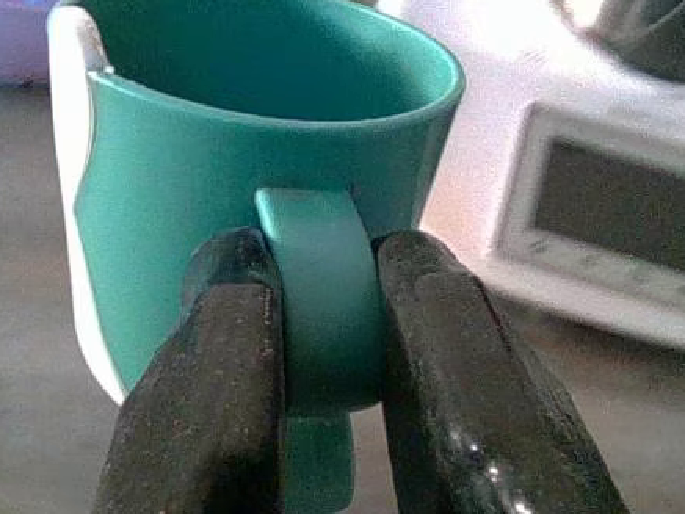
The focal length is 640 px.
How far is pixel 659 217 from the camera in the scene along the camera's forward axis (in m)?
0.302

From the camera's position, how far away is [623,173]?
308mm

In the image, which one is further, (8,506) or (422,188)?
(8,506)

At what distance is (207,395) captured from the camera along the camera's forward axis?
0.202 ft

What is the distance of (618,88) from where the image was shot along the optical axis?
0.322m

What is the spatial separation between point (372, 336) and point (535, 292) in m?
0.224

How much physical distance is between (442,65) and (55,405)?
0.528ft

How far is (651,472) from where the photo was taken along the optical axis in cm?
25.1

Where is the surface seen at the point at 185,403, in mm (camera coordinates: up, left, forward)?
(-14, 15, 61)

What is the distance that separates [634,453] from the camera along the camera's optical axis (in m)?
0.257

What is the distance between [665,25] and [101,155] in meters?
0.295

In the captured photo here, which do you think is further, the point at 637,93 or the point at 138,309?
the point at 637,93

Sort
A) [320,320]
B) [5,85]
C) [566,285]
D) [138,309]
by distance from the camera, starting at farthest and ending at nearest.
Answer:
[5,85] → [566,285] → [138,309] → [320,320]

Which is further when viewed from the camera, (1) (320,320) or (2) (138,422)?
(1) (320,320)

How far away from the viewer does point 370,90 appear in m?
0.164

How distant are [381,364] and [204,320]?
0.024 m

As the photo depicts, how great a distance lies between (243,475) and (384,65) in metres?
0.124

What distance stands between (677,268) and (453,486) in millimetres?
275

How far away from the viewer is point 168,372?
64 mm

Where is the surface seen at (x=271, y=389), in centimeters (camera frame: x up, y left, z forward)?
(-1.3, 0.7, 6.4)

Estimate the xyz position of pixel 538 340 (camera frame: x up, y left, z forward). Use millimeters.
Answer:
(-39, -90, 301)

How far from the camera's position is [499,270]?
29.2cm

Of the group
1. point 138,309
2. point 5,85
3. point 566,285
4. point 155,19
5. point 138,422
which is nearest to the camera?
point 138,422
